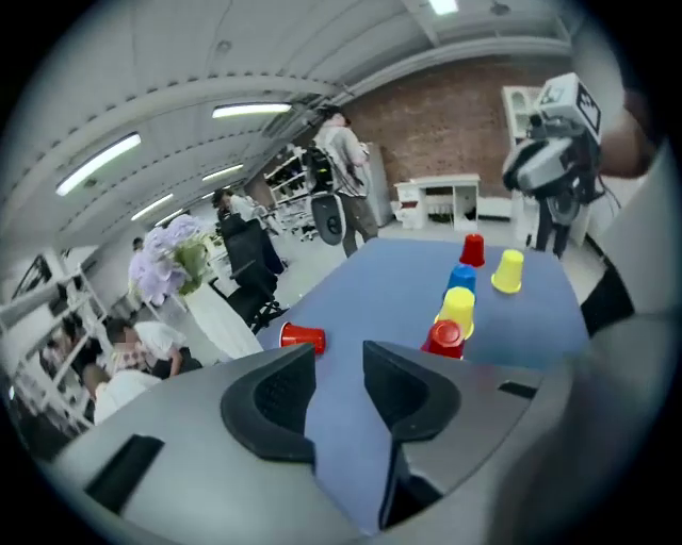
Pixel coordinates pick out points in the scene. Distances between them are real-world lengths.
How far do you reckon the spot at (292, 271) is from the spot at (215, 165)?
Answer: 4.42 m.
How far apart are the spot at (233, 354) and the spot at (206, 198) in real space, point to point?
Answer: 6.82 m.
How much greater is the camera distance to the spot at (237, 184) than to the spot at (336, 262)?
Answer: 2.76 m.
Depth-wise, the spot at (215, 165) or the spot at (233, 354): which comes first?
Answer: The spot at (233, 354).
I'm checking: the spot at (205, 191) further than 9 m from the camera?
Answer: Nope.
